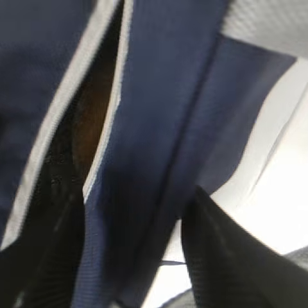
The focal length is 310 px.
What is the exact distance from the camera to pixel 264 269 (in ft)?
0.232

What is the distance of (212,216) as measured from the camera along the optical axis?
0.095m

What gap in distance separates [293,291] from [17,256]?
59mm

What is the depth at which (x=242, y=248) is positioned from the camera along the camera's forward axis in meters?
0.080

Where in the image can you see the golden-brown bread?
(91,118)

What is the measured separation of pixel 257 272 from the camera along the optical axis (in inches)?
2.72

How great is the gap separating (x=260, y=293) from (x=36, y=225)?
5.9cm

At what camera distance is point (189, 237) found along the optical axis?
0.109 m

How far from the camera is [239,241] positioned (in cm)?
8.3

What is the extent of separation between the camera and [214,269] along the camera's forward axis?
0.084 m

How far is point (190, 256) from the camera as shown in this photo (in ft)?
0.355

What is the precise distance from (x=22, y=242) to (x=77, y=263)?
0.034 m

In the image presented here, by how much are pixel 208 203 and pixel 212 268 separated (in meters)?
0.022

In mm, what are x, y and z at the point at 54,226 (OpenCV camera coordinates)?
(-28, 20, 88)

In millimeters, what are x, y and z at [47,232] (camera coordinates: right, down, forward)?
(-29, 21, 85)
